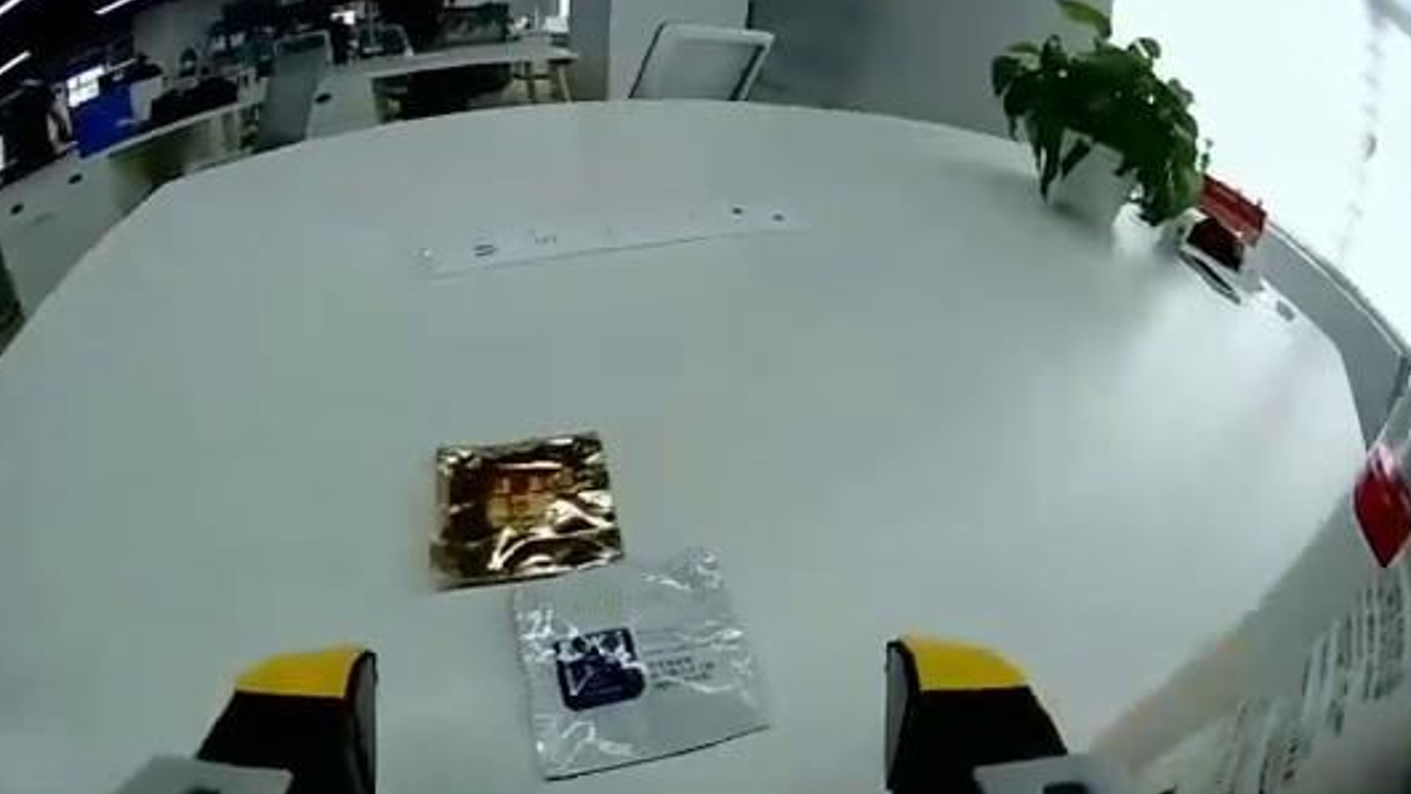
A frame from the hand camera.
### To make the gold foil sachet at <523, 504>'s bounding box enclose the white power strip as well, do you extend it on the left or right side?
right

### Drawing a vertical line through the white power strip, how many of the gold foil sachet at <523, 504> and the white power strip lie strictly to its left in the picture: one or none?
one

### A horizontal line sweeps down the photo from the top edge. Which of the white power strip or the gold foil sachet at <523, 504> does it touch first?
the white power strip

